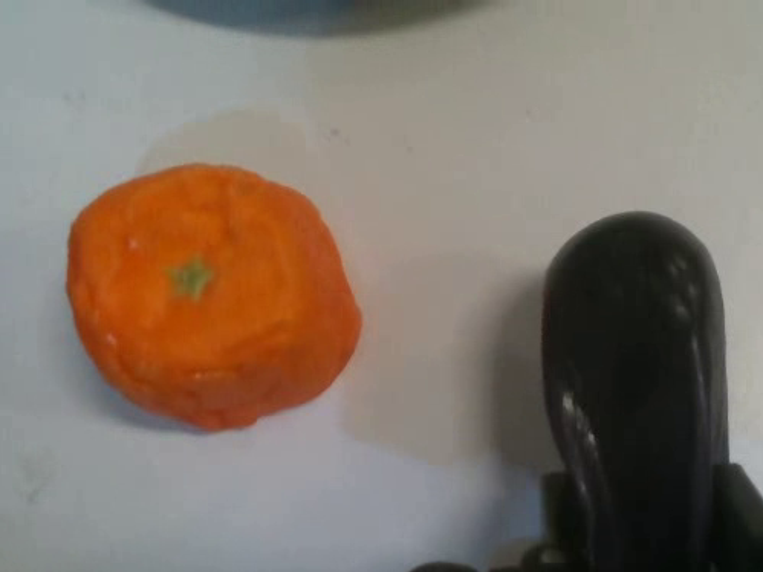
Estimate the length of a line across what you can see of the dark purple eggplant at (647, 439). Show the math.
Real span ≈ 3.4 cm
Endpoints: (556, 443), (726, 437)
Span in the image = √((726 - 556)² + (443 - 437)²) = 170 px
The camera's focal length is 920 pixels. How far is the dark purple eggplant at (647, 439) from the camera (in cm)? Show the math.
Depth = focal length × real span / span in the image = 920 × 3.4 / 170 = 18.4 cm
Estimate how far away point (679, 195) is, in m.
0.248
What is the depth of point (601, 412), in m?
0.182
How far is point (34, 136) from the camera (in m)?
0.252
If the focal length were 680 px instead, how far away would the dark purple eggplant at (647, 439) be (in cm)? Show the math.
Depth = focal length × real span / span in the image = 680 × 3.4 / 170 = 13.6 cm
